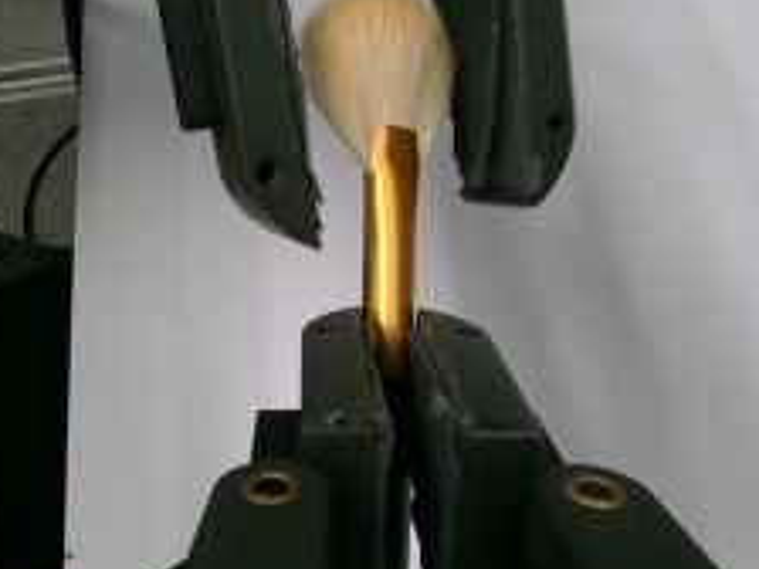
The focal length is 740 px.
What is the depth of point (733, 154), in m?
0.274
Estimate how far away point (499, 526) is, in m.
0.070
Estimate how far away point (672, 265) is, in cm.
25.4
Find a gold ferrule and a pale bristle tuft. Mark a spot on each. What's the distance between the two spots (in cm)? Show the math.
Gold ferrule: at (391, 177), depth ≈ 9.0 cm
Pale bristle tuft: at (377, 55), depth ≈ 9.2 cm
Offset across the image ≈ 1.6 cm
Depth offset = 9.2 − 9.0 = 0.2 cm
Distance = √(offset across the image² + depth offset²) = √(1.6² + 0.2²) = 1.6 cm
